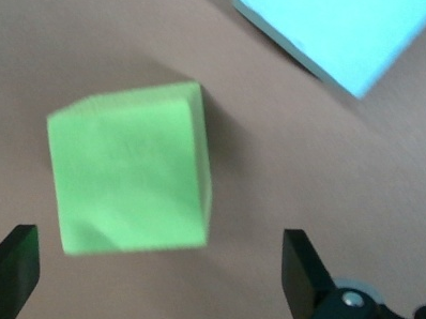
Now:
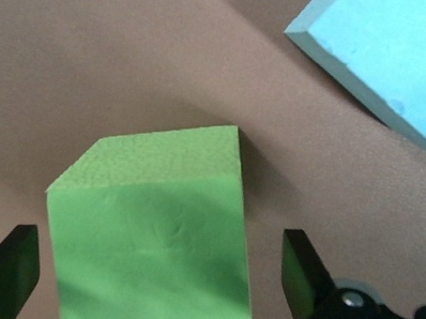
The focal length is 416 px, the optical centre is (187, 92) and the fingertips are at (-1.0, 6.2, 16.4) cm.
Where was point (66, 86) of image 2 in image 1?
[62, 56]
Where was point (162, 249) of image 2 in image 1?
[133, 160]
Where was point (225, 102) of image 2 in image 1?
[190, 64]
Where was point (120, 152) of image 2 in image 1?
[105, 100]
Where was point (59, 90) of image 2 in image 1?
[56, 59]
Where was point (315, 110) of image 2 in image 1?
[260, 67]
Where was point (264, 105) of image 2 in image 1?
[222, 66]
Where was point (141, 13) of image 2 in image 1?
out of view
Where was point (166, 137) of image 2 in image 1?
[141, 90]
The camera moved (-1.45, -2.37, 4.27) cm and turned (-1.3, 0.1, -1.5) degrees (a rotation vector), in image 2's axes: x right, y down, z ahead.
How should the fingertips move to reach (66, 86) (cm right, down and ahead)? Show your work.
Same point in image 1: (62, 56)
Lens distortion: small
Without the rotation = (62, 56) rotated by (1.3, -0.1, 1.5) degrees = (62, 43)
Parallax in y = 43 − 86 = -43 px
Pixels from centre = 43 − 92 = -49 px
Depth = (focal length × move down − pixels from centre × move ahead) ÷ parallax = (416 × (-2.37) − (-49) × 4.27) ÷ (-43) = (-985.92 − (-209.23)) ÷ (-43) = -776.69 ÷ (-43) = 18.1 cm
Right of the camera = (x − centre x) × depth ÷ focal length = (66 − 187) × 18.1 ÷ 416 = -5.3 cm
Down from the camera = (y − centre y) × depth ÷ focal length = (86 − 92) × 18.1 ÷ 416 = -0.3 cm
From the fingertips = (right, down, depth) − fingertips = (-5.3, -0.3, 18.1) − (-1.0, 6.2, 16.4) = (-4.3, -6.5, 1.7) cm
Is that point where the fingertips would close? no
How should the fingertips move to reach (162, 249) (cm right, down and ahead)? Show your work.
Same point in image 1: (133, 160)
Lens distortion: small
Without the rotation = (133, 160) rotated by (1.3, -0.1, 1.5) degrees = (131, 149)
Parallax in y = 149 − 249 = -100 px
Pixels from centre = 149 − 92 = 57 px
Depth = (focal length × move down − pixels from centre × move ahead) ÷ parallax = (416 × (-2.37) − 57 × 4.27) ÷ (-100) = (-985.92 − 243.39) ÷ (-100) = -1229.31 ÷ (-100) = 12.3 cm
Right of the camera = (x − centre x) × depth ÷ focal length = (162 − 187) × 12.3 ÷ 416 = -0.7 cm
Down from the camera = (y − centre y) × depth ÷ focal length = (249 − 92) × 12.3 ÷ 416 = 4.6 cm
From the fingertips = (right, down, depth) − fingertips = (-0.7, 4.6, 12.3) − (-1.0, 6.2, 16.4) = (0.3, -1.6, -4.1) cm
Is that point where the fingertips would close? no
